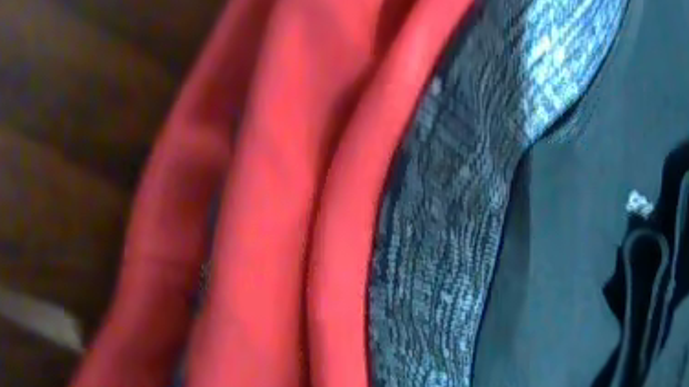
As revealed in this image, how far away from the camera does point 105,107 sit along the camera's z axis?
0.08 meters

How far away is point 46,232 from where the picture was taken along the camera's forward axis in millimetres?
78

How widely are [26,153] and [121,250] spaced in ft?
0.06

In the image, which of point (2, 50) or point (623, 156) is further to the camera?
point (623, 156)

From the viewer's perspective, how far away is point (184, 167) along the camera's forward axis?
0.255 ft

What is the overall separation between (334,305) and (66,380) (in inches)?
1.56

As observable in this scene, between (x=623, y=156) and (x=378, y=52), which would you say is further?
(x=623, y=156)

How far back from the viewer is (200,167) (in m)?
0.08

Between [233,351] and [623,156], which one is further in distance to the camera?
[623,156]

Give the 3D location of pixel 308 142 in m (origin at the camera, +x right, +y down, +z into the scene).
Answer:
(-0.004, -0.006, 0.072)

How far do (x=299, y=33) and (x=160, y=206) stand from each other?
0.090 ft

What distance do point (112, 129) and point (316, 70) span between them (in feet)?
0.09

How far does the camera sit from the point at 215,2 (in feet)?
0.28

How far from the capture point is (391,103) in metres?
0.07

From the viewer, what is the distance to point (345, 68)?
74 millimetres

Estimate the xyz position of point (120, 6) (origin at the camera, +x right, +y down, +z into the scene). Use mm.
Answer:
(-27, -22, 78)

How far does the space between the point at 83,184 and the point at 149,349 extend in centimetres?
2.2

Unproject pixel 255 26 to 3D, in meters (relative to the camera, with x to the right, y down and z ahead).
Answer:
(-0.011, -0.021, 0.079)

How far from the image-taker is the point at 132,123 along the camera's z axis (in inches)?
3.22

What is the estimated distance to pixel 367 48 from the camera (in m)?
0.07
